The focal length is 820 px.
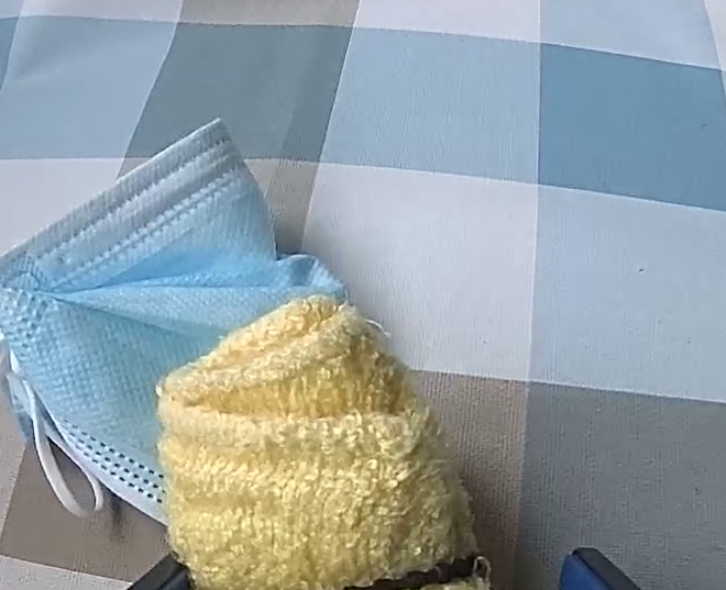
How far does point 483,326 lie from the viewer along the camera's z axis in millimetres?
203

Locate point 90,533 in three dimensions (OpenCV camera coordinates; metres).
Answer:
(-0.065, 0.055, 0.181)

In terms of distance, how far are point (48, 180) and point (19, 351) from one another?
9.4cm

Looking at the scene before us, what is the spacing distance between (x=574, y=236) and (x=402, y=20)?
0.100m

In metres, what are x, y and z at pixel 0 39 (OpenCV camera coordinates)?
(-0.133, -0.096, 0.271)

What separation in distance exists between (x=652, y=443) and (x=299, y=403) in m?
0.098

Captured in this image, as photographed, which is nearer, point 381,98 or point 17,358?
point 17,358

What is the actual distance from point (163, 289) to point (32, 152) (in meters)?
0.110

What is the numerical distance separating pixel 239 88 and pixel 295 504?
16.4cm

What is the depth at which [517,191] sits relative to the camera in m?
0.225

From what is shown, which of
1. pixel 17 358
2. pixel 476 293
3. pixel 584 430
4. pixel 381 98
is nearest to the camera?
pixel 17 358

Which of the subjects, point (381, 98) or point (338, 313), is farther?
point (381, 98)

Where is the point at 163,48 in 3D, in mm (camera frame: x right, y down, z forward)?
(-68, -84, 265)

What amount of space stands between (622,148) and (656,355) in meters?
0.069

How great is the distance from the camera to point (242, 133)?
242 mm

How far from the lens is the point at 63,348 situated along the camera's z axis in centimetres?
16.3

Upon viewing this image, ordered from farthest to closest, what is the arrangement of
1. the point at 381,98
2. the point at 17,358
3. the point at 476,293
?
1. the point at 381,98
2. the point at 476,293
3. the point at 17,358

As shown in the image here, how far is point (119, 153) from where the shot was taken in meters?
0.244

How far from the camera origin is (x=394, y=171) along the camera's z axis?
230 millimetres

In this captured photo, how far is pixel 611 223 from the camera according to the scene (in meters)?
0.218

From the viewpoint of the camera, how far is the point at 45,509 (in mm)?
185

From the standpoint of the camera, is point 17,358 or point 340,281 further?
point 340,281

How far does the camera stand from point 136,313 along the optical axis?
168 millimetres
